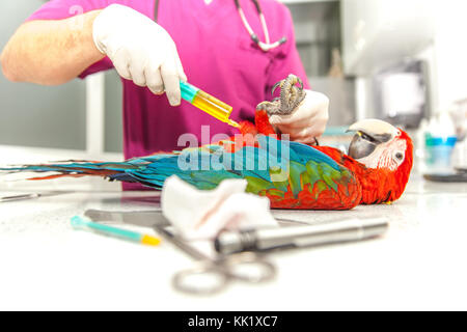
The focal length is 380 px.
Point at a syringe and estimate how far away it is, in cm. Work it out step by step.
Position in the image: (207, 103)
Endpoints: (180, 85), (239, 126)
Apparent size = √((239 - 180)² + (126 - 85)²) = 72 px
Real size ≈ 9.0 cm
Depth = focal length × real size / apparent size = 380 × 9.0 / 72 = 47.5 cm
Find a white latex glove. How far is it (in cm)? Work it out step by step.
Position in the image: (139, 50)
Endpoints: (101, 12), (180, 91)
Apparent size = √((180 - 101)² + (91 - 12)²) = 112 px
Real size ≈ 15.4 cm
Depth = focal length × real size / apparent size = 380 × 15.4 / 112 = 52.2 cm
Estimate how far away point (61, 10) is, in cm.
66.0
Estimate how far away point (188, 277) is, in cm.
24.7
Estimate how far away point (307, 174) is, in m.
0.41
